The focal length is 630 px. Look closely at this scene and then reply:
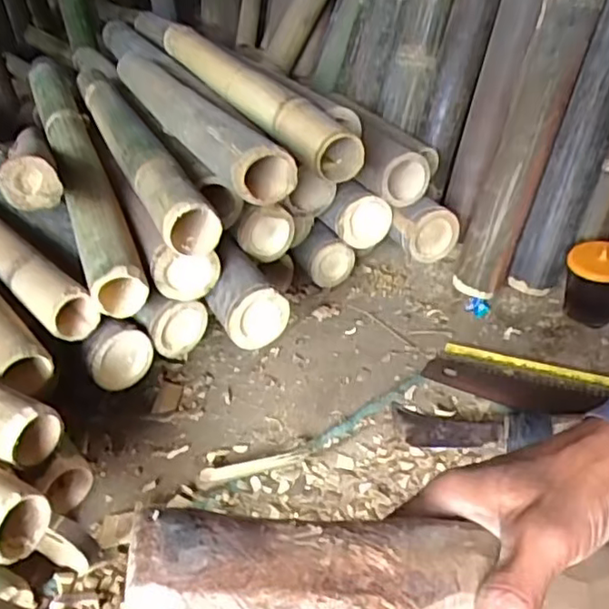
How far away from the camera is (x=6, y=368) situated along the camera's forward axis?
1.951ft

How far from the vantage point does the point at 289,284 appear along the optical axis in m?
0.92

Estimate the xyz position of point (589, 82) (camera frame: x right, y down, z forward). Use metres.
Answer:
(0.346, -0.270, 0.770)

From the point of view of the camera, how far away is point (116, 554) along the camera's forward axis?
0.60 metres

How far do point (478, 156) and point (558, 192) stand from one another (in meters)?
0.15

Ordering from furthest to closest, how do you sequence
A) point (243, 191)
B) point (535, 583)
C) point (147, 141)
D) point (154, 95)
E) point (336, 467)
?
point (154, 95)
point (147, 141)
point (336, 467)
point (243, 191)
point (535, 583)

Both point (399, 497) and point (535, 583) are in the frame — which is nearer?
point (535, 583)

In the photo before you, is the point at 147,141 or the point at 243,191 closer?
the point at 243,191

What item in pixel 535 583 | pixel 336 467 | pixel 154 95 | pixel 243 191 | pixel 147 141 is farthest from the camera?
pixel 154 95

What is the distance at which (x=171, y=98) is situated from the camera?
818mm

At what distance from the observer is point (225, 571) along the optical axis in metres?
0.27

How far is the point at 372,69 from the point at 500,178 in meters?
0.41

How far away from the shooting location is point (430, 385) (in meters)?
0.75

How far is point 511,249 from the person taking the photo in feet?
2.76

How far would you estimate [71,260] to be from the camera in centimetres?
81.4

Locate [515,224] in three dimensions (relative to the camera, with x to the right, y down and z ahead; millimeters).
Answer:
(273, -103, 819)

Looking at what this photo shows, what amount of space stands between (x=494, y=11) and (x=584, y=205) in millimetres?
276

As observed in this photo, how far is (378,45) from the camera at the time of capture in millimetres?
1069

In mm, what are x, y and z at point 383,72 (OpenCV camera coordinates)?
(137, -403, 1101)

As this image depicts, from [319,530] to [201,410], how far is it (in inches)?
19.14

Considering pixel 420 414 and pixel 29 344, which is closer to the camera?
pixel 29 344

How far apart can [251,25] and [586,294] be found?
5.740ft

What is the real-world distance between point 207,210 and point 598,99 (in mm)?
503
